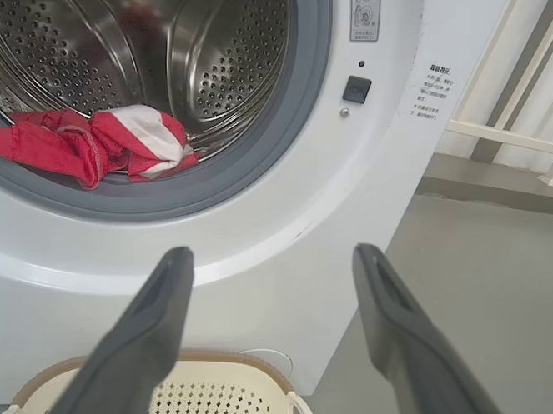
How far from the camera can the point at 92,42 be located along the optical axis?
2.075 feet

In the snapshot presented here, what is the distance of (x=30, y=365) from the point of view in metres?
0.448

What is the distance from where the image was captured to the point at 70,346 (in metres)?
0.444

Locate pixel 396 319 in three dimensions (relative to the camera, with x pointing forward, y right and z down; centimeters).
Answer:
(7.9, 2.4, 2.2)

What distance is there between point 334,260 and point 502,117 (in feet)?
4.713

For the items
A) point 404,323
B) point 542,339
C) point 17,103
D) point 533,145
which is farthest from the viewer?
point 533,145

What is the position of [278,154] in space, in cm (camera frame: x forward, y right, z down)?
(39.1, 0.2, -4.9)

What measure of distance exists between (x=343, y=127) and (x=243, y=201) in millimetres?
121

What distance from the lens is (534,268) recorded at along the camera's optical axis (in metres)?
1.200

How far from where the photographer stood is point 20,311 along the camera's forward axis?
404 millimetres

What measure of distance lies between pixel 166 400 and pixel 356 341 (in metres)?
0.389

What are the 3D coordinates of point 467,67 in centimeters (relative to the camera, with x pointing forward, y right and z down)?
(36.2, 16.8, -12.2)

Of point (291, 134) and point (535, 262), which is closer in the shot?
point (291, 134)

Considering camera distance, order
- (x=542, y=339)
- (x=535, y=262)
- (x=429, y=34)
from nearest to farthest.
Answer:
(x=429, y=34) < (x=542, y=339) < (x=535, y=262)

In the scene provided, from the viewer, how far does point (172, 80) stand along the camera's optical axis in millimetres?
670

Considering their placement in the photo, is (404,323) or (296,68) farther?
(296,68)

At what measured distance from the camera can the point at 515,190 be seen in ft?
5.094

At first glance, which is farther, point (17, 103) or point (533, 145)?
point (533, 145)

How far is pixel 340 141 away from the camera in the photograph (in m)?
0.396

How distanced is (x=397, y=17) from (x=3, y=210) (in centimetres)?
38.3

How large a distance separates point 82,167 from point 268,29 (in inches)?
15.80

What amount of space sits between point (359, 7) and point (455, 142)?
60.60 inches

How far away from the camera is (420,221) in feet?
4.177
